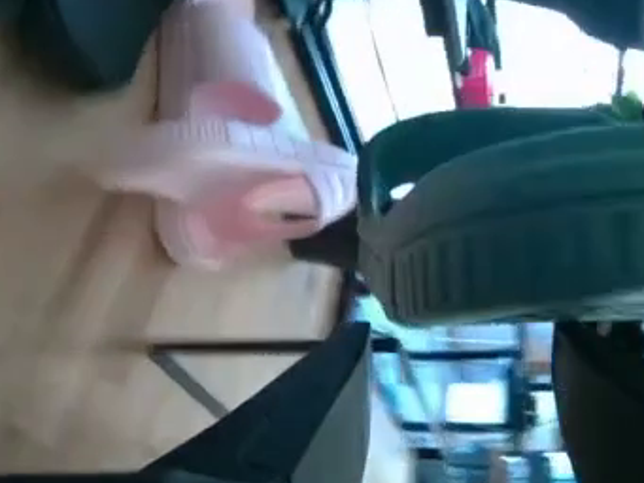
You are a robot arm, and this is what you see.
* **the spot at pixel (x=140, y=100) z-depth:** 449 mm.
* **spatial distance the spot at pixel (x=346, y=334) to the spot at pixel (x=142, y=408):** 363 mm.
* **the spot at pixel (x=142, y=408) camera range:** 426 mm.
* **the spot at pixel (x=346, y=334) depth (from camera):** 98 mm.
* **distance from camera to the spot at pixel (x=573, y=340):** 93 mm.
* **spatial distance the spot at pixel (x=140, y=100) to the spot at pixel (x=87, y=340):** 171 mm.
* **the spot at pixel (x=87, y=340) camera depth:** 383 mm.
